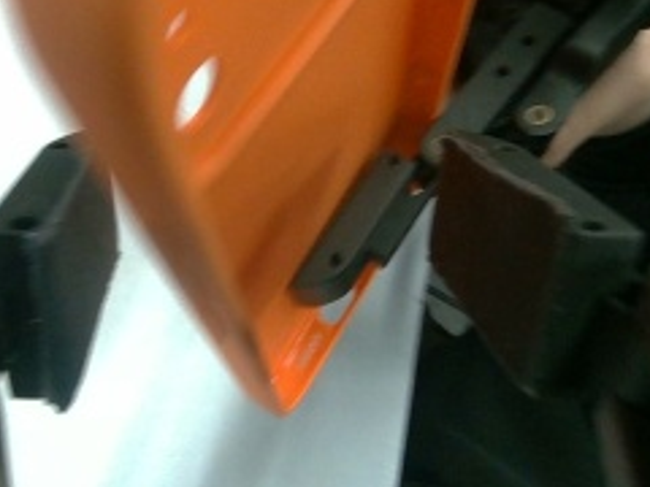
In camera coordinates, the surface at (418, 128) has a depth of 16.1 centimeters.
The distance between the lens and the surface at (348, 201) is 14.6 centimeters.
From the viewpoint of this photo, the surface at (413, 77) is 15.1 centimeters away.
